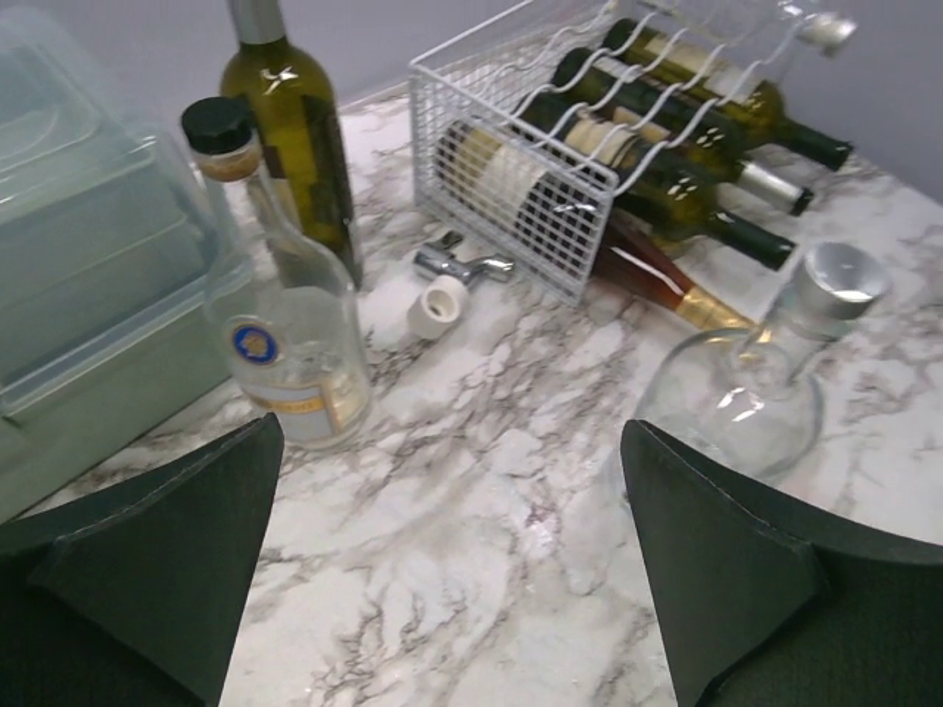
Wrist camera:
Question: Which of the silver cap at column 840, row 280 or the marble at column 453, row 558 would come nearer the other if slid rightward in the camera's view?
Options: the silver cap | the marble
Answer: the marble

Question: Which answer, left or right, is the mistaken side of the gripper where the silver cap at column 840, row 280 sits in the camera view?
Options: left | right
Answer: left

Question: Once the picture is rotated 180 degrees, which would have the larger top-origin y pixel value, the silver cap at column 840, row 280 or the marble at column 453, row 558?
Options: the marble | the silver cap
Answer: the silver cap

Question: Making a collage where they overlap and the real depth order is kept, which of the silver cap at column 840, row 280 or the marble at column 453, row 558 goes in front?
Options: the silver cap | the marble
Answer: the silver cap

